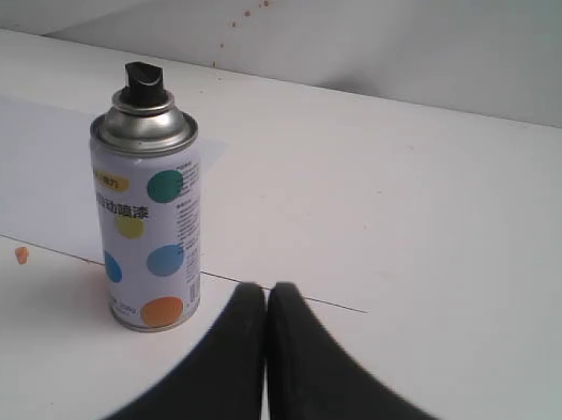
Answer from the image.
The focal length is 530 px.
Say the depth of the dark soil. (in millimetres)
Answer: not in view
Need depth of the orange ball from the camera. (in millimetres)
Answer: not in view
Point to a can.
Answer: 147,228
